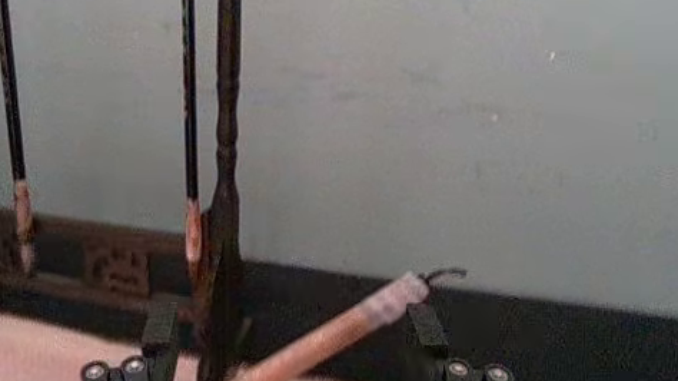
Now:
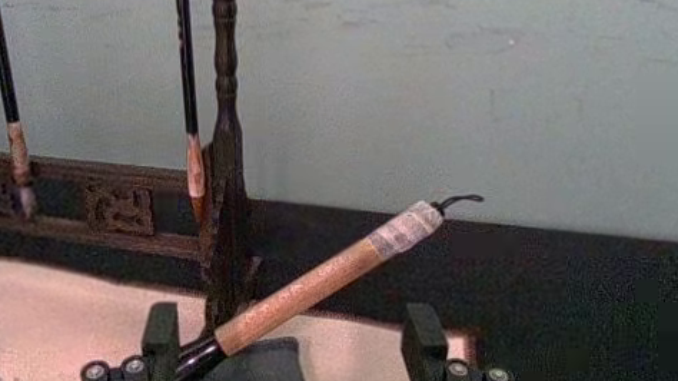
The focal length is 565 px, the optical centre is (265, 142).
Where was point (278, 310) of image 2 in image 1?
[271, 372]
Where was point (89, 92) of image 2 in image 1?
[89, 149]
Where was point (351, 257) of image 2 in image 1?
[341, 324]
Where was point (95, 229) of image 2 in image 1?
[91, 288]
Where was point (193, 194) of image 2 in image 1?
[190, 256]
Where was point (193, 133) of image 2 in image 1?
[193, 199]
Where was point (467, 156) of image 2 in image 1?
[453, 225]
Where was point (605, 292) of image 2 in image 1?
[586, 364]
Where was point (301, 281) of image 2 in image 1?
[292, 347]
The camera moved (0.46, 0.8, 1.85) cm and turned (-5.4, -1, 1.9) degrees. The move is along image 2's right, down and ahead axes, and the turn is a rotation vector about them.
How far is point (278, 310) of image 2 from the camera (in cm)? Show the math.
Same point in image 1: (271, 372)
Lens distortion: small
Without the rotation = (271, 372) rotated by (5.4, 1, -1.9) degrees = (287, 312)
Disparity in x = 287 − 278 = 9 px, too small to triangulate
Estimated depth ≈ 25.8 cm
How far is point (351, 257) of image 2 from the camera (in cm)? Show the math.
Same point in image 1: (341, 324)
Lens distortion: small
Without the rotation = (341, 324) rotated by (5.4, 1, -1.9) degrees = (354, 264)
Disparity in y = 264 − 257 = 7 px, too small to triangulate
Estimated depth ≈ 25.5 cm
